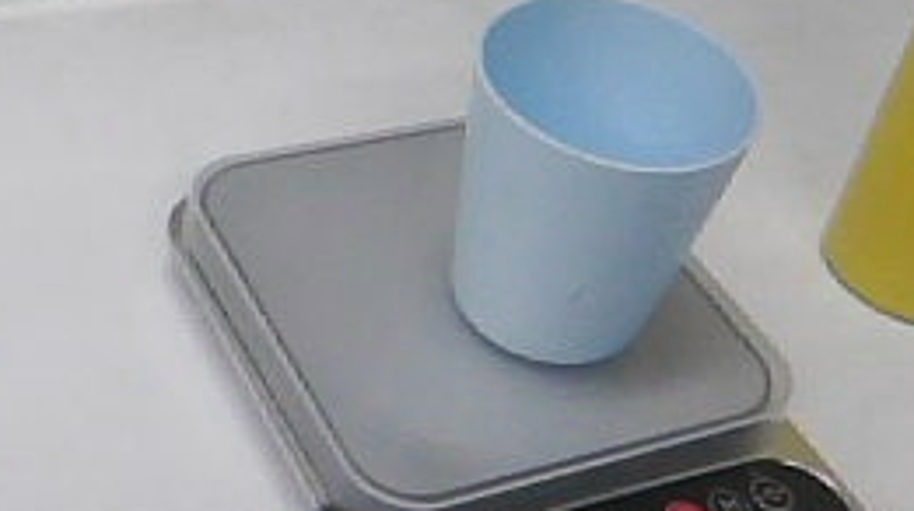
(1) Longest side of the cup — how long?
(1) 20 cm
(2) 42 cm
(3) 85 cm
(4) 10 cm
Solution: 4
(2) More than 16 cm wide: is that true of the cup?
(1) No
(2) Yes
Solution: 1
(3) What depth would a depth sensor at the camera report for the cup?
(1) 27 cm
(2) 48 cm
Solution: 2
